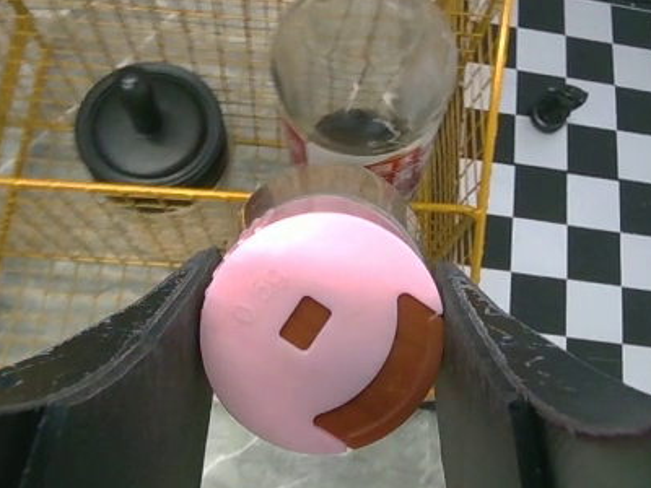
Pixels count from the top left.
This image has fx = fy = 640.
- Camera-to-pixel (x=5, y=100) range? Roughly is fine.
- Its depth is about 38 cm.
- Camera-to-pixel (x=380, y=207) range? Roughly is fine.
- Its depth is about 13 cm.
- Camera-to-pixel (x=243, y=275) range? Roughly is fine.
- Its depth is about 12 cm.
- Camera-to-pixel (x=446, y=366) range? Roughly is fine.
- Its depth is about 11 cm.
